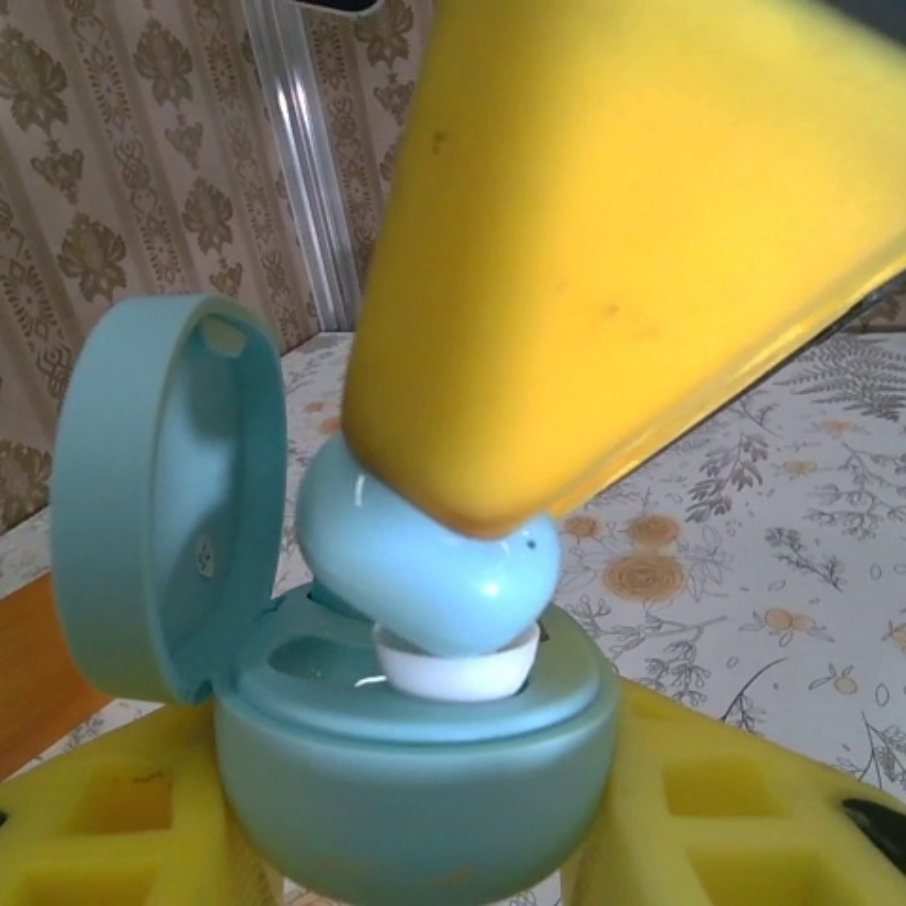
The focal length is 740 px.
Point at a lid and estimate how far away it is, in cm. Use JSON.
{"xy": [127, 529], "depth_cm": 5.5}
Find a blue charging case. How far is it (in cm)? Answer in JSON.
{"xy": [387, 797], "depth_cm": 5.5}
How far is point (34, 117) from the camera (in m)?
0.56
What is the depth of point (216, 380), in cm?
8.7
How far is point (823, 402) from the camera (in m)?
0.49
